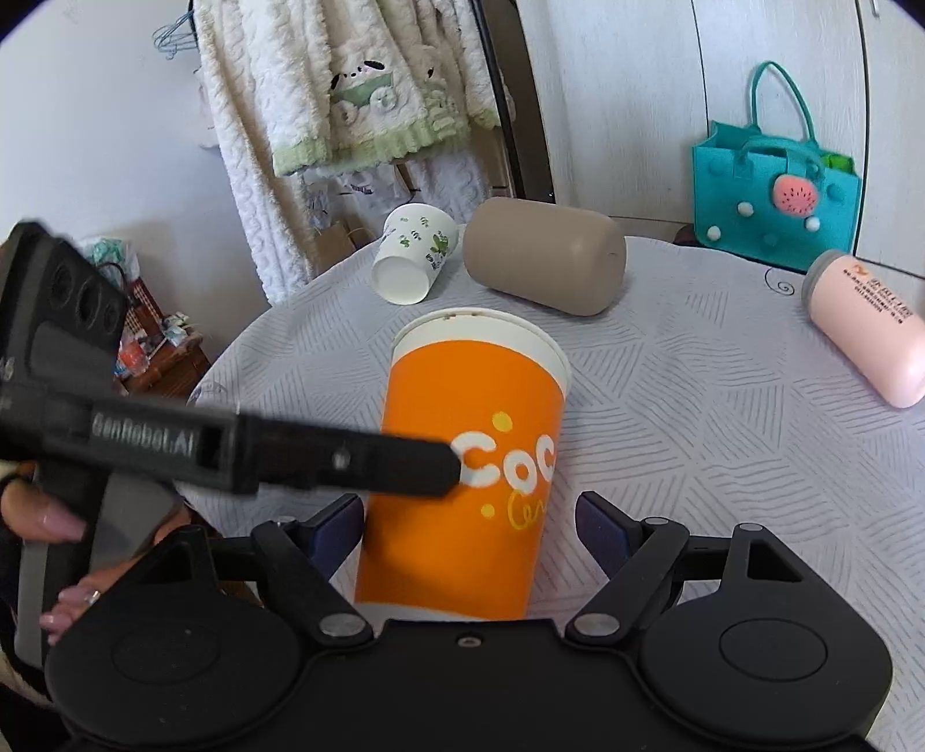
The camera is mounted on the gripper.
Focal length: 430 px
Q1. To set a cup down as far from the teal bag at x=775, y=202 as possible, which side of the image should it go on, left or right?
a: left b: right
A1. a

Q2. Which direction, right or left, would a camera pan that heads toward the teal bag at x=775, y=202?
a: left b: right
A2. b

